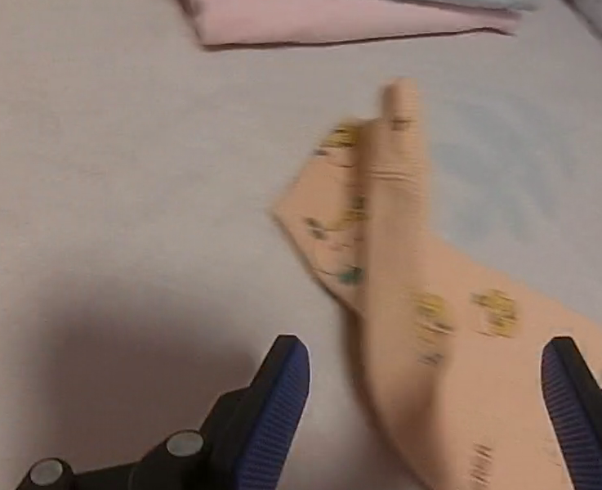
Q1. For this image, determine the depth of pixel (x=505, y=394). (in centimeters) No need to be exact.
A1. Pixel (x=505, y=394) sits 21 cm from the camera.

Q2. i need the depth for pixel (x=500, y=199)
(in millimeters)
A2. Relative to the camera, pixel (x=500, y=199) sits at a depth of 264 mm.

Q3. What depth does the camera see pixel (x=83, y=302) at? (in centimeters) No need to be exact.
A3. Along the camera's viewing axis, pixel (x=83, y=302) is 17 cm out.

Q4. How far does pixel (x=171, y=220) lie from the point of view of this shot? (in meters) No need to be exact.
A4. Pixel (x=171, y=220) sits 0.20 m from the camera.

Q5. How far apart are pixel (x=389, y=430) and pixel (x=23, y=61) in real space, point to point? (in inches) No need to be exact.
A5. Between pixel (x=389, y=430) and pixel (x=23, y=61), the distance is 9 in.

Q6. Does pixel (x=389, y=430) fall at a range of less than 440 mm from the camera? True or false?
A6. True

